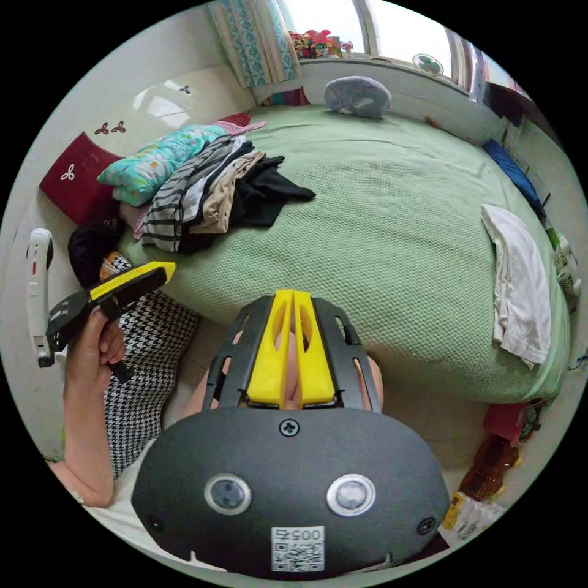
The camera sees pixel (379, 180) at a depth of 35.5 centimetres.
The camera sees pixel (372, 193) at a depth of 34.1 centimetres.
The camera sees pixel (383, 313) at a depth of 24.6 centimetres.
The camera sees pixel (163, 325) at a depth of 57.0 centimetres.
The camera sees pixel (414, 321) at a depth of 23.2 centimetres.
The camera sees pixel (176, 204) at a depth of 30.1 centimetres.
